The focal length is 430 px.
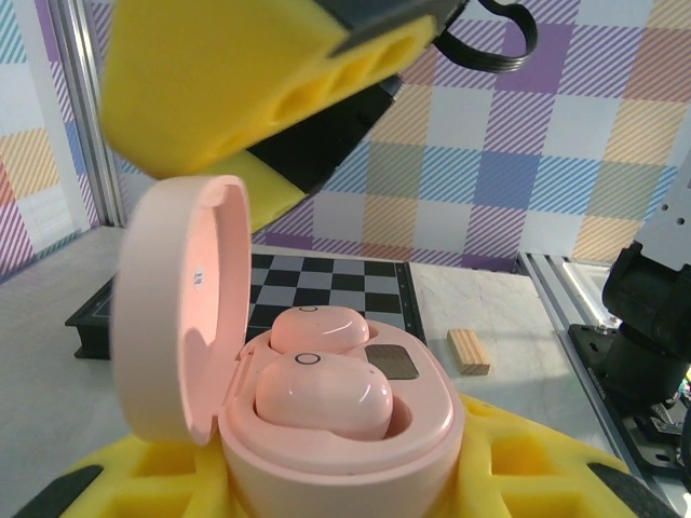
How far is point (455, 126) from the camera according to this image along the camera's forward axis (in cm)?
64.5

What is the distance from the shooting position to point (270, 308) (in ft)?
1.497

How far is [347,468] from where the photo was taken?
0.051 meters

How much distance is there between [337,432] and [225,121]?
1.89 inches

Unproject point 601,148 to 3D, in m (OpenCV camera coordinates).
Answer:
(0.392, -0.167, 0.627)

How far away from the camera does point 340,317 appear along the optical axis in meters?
0.096

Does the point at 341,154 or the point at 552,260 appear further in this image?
the point at 552,260

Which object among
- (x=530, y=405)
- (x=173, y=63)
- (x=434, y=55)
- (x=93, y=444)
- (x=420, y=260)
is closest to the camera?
(x=173, y=63)

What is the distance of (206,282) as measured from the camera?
0.293 ft

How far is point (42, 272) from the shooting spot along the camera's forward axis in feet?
1.907

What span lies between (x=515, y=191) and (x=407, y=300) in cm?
31.7

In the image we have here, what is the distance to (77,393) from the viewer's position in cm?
39.0

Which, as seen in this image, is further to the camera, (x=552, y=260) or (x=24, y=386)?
(x=552, y=260)

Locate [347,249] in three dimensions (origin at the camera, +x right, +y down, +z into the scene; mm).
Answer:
(14, -19, 761)

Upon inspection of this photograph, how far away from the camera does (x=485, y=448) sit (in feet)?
0.206

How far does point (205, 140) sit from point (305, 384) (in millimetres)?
40

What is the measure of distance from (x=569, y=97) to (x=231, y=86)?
2.228 ft

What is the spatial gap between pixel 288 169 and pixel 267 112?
10.4cm

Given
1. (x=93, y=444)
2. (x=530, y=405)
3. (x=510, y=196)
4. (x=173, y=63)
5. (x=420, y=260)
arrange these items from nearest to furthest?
(x=173, y=63) < (x=93, y=444) < (x=530, y=405) < (x=510, y=196) < (x=420, y=260)

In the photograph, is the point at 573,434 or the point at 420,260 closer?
the point at 573,434

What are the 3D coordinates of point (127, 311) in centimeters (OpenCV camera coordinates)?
(-2.4, 0.6, 4.8)

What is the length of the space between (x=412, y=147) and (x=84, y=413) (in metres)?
0.550

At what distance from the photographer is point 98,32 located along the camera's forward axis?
66.1 cm
